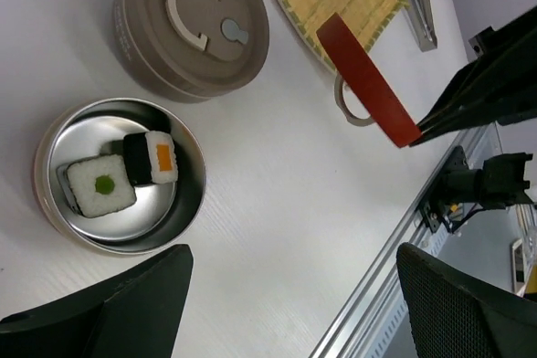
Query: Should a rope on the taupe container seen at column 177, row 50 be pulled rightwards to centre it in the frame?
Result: yes
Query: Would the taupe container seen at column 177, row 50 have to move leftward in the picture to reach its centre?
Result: no
